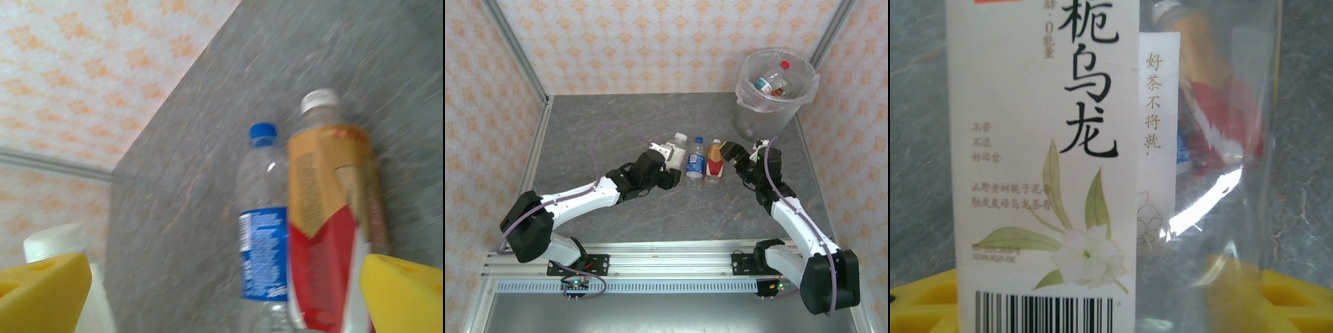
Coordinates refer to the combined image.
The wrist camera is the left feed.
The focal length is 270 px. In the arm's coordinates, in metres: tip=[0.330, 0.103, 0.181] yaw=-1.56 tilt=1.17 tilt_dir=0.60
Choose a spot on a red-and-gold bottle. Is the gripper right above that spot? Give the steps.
Red-and-gold bottle: pixel (332, 229)
Where the gripper would land: (417, 273)
Gap right in the picture ≈ -0.019 m
Gap up in the picture ≈ 0.026 m
Picture right, in the arm's axes = (cos(yaw), sin(yaw)) = (cos(-1.56), sin(-1.56)) = (0.011, -1.000)
Picture up, in the arm's axes = (-sin(yaw), cos(yaw)) = (1.000, 0.011)
Move = gap right × picture right + gap up × picture up = -0.019 × (0.011, -1.000) + 0.026 × (1.000, 0.011) = (0.026, 0.019) m
New position = tip + move = (0.330, 0.103) + (0.026, 0.019) = (0.356, 0.122) m
Length of the move = √(0.026² + 0.019²) = 0.032 m
Lined up (within 0.02 m)? 0.032 ≥ 0.02, so no
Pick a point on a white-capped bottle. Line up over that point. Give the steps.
White-capped bottle: pixel (57, 241)
Where the gripper would land: (417, 273)
Gap right in the picture ≈ -0.152 m
Gap up in the picture ≈ 0.023 m
Picture right, in the arm's axes = (cos(yaw), sin(yaw)) = (cos(-1.56), sin(-1.56)) = (0.011, -1.000)
Picture up, in the arm's axes = (-sin(yaw), cos(yaw)) = (1.000, 0.011)
Move = gap right × picture right + gap up × picture up = -0.152 × (0.011, -1.000) + 0.023 × (1.000, 0.011) = (0.021, 0.152) m
New position = tip + move = (0.330, 0.103) + (0.021, 0.152) = (0.351, 0.255) m
Length of the move = √(0.021² + 0.152²) = 0.153 m
Lined up already (within 0.02 m)? 0.153 ≥ 0.02, so no
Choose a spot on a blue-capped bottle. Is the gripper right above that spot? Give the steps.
Blue-capped bottle: pixel (264, 244)
Where the gripper would land: (417, 273)
Gap right in the picture ≈ -0.092 m
Gap up in the picture ≈ 0.026 m
Picture right, in the arm's axes = (cos(yaw), sin(yaw)) = (cos(-1.56), sin(-1.56)) = (0.011, -1.000)
Picture up, in the arm's axes = (-sin(yaw), cos(yaw)) = (1.000, 0.011)
Move = gap right × picture right + gap up × picture up = -0.092 × (0.011, -1.000) + 0.026 × (1.000, 0.011) = (0.025, 0.092) m
New position = tip + move = (0.330, 0.103) + (0.025, 0.092) = (0.355, 0.195) m
Length of the move = √(0.025² + 0.092²) = 0.095 m
Lined up (within 0.02 m)? 0.095 ≥ 0.02, so no
